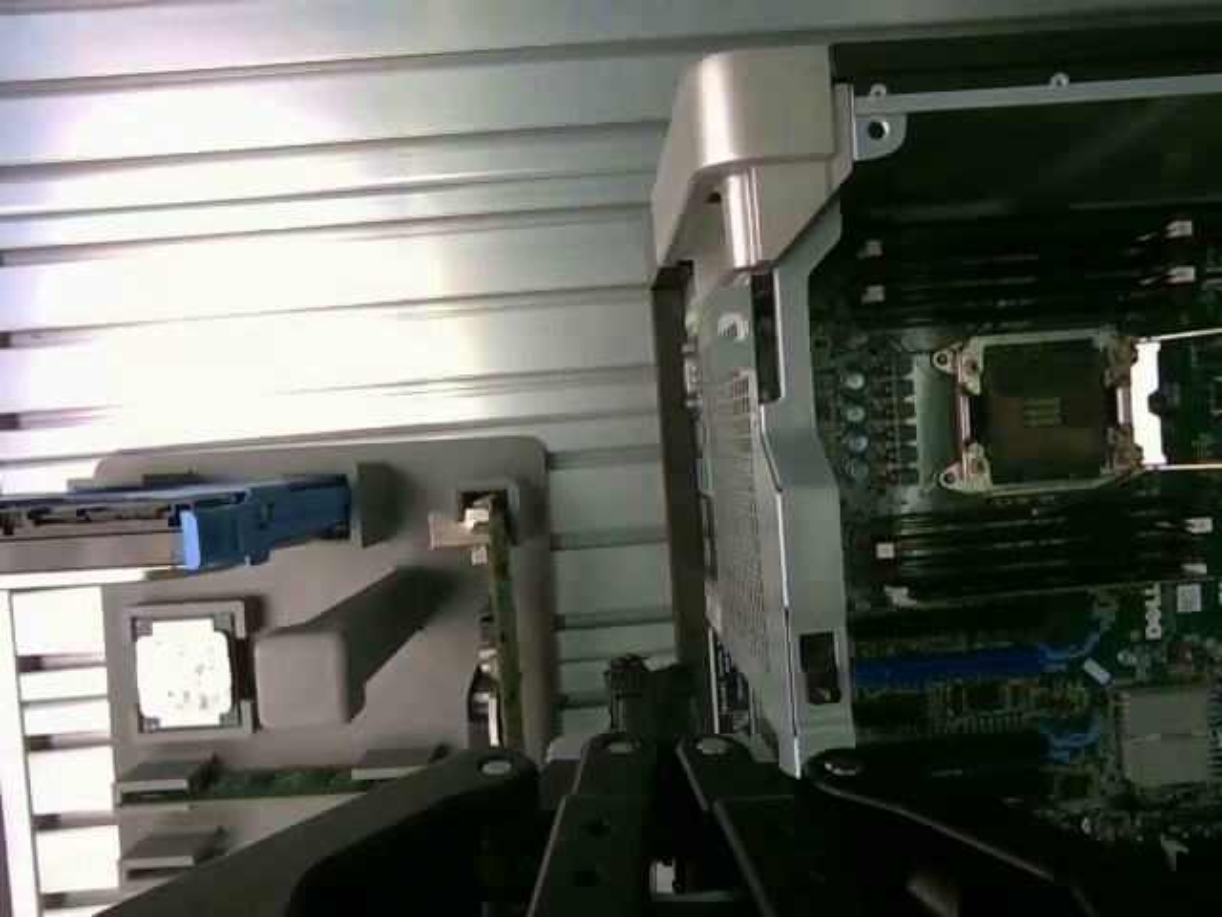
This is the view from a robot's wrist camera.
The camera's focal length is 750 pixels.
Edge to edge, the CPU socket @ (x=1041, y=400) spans 8.1 centimetres.
